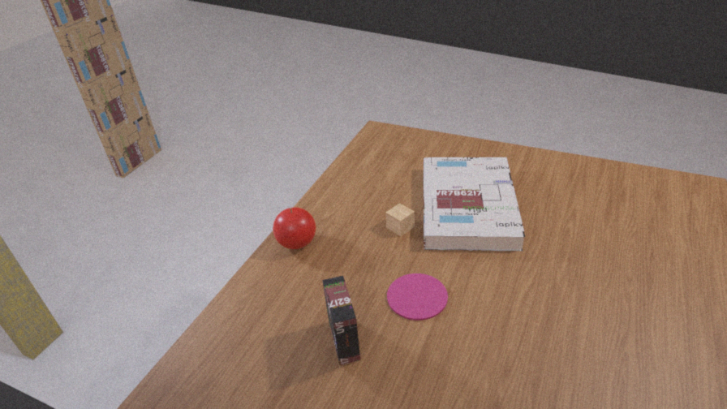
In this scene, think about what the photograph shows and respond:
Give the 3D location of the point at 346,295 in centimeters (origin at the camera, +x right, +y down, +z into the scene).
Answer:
(-2.3, 12.0, 67.7)

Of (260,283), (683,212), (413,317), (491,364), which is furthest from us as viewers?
(683,212)

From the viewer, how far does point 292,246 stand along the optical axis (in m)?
0.86

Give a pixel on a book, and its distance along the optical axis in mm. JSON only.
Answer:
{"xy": [471, 205], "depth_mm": 902}

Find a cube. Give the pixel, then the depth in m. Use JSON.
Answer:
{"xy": [400, 219], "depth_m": 0.878}

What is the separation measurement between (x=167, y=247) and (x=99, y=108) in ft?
2.71

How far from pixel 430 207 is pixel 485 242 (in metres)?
0.12

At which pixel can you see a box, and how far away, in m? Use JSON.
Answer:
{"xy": [341, 320], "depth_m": 0.645}

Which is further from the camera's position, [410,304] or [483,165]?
[483,165]

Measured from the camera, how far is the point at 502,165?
0.99 m

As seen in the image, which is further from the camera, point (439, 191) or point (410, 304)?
point (439, 191)

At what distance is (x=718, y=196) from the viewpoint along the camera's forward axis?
0.93 meters

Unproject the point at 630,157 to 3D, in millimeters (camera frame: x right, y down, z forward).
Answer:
(1360, -237, 2628)

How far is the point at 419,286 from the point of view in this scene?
2.609ft

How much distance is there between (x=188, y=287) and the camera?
2092mm

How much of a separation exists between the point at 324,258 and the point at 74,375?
1.41 m

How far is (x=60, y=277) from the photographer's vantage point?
2184 mm

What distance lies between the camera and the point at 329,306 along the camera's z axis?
0.67 metres

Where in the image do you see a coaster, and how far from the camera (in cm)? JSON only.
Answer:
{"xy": [417, 296], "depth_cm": 78.0}

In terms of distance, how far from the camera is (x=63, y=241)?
7.795 feet

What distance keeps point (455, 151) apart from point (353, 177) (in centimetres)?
23.1
